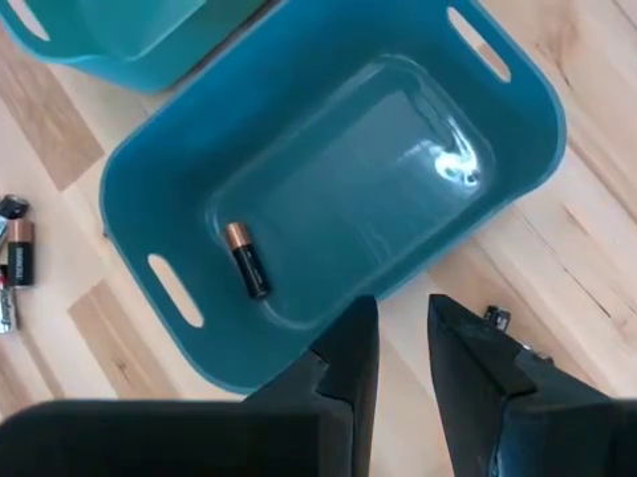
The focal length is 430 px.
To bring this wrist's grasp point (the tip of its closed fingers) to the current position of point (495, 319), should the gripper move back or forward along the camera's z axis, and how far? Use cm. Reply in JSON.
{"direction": "forward", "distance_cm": 12.8}

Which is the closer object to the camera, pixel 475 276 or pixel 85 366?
pixel 475 276

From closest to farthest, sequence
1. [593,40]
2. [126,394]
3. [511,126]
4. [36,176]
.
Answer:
[511,126] < [593,40] < [126,394] < [36,176]

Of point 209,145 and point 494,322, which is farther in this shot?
point 209,145

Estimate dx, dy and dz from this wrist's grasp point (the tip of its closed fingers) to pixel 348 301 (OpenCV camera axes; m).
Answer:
(-0.002, 0.020, 0.163)

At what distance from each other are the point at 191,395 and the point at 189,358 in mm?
105

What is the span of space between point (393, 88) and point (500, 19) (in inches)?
3.13

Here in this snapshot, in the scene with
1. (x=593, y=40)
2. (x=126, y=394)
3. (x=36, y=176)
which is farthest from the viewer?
(x=36, y=176)

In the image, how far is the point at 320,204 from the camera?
10.98 inches

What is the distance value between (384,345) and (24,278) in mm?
264

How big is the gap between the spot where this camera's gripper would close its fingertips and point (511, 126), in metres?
0.159

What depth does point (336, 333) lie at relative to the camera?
0.082 m

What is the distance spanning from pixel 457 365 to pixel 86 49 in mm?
342

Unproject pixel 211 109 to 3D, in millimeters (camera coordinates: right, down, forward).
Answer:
(-57, -70, 240)

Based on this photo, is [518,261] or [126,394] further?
[126,394]

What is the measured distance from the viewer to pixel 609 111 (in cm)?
23.8

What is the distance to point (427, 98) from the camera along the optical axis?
0.866ft

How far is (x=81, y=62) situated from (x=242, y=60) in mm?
96

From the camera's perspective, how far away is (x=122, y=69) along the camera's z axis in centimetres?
27.3

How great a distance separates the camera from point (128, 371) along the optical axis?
311 mm

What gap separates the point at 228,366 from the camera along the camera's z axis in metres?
0.215

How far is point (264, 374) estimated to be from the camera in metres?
0.218

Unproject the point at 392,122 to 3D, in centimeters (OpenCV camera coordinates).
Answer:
(4.7, -7.3, 27.0)

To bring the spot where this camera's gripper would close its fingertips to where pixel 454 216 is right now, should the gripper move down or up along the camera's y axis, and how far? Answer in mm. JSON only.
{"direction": "up", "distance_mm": 33}

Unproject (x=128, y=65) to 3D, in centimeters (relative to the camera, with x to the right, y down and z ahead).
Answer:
(-11.4, -10.4, 27.1)

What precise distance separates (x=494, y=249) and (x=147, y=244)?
19.6 cm

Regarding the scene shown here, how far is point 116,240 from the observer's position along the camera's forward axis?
22.5 centimetres
